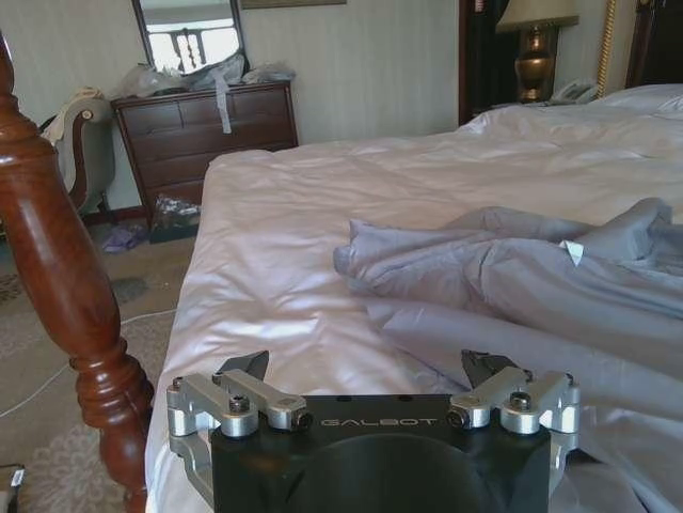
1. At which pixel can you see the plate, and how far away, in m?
not in this picture
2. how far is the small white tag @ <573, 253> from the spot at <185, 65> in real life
3.33 metres
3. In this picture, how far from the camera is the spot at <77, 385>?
0.62 metres
